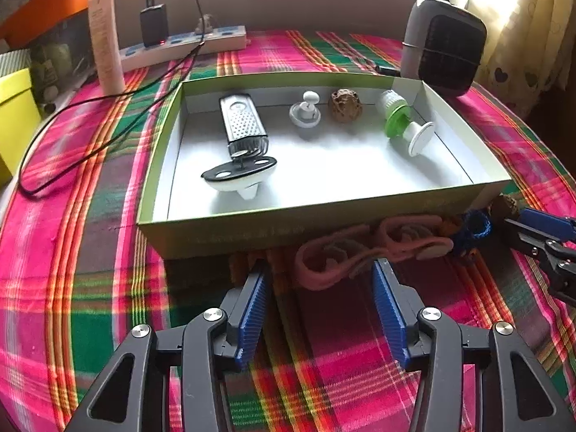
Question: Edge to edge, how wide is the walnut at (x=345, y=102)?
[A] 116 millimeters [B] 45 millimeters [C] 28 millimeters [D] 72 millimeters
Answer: C

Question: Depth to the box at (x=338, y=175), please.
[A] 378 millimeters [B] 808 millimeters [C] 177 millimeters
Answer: C

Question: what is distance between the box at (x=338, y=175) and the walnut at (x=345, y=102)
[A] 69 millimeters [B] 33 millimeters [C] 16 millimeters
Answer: A

